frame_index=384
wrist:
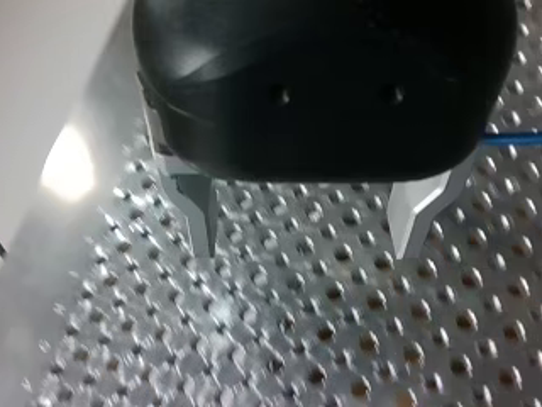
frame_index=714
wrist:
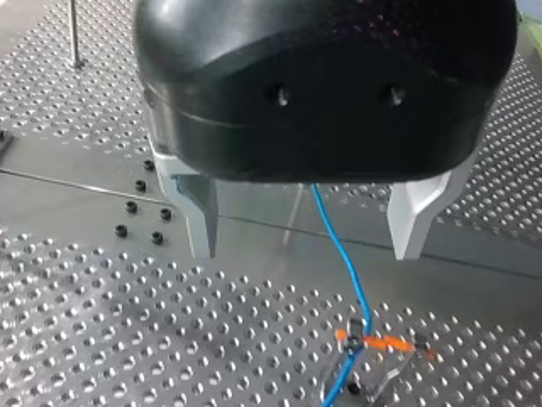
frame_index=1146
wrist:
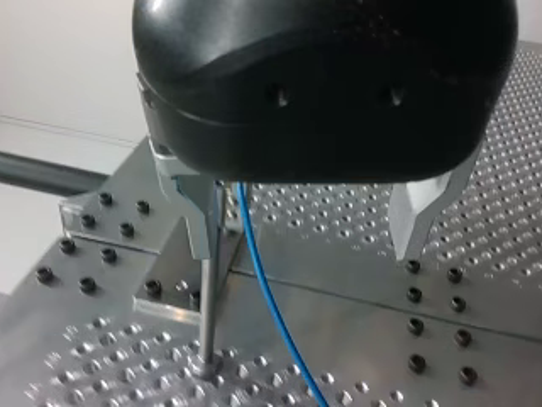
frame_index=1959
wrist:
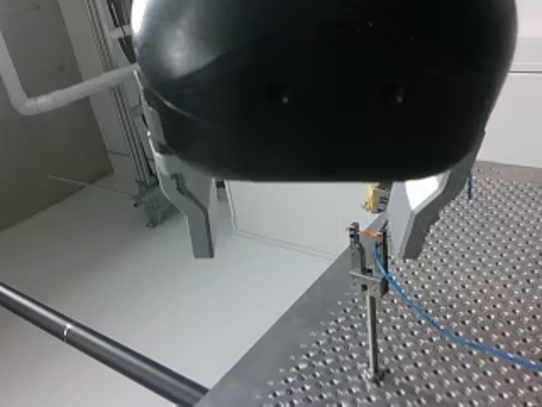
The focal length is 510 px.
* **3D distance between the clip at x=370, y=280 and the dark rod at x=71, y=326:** 42.8 cm.
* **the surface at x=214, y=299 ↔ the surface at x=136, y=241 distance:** 60.7 cm.
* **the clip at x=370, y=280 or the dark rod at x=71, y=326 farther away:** The dark rod.
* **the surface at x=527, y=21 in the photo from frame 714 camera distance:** 102.9 cm.
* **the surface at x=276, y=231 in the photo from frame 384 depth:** 27.3 cm.
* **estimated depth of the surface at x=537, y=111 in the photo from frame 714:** 74.9 cm.
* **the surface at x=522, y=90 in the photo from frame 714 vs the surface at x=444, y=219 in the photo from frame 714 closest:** The surface at x=444, y=219 in the photo from frame 714.
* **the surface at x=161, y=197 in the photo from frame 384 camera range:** 29.8 cm.
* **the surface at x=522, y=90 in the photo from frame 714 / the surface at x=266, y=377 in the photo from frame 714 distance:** 64.4 cm.
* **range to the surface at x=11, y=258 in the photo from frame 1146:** 131.5 cm.
